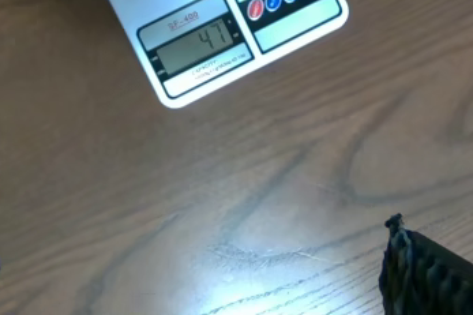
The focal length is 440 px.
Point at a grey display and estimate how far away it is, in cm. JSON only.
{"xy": [209, 38], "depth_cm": 31.3}
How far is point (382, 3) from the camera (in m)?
0.336
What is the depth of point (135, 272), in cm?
31.4
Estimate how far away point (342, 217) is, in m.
0.320
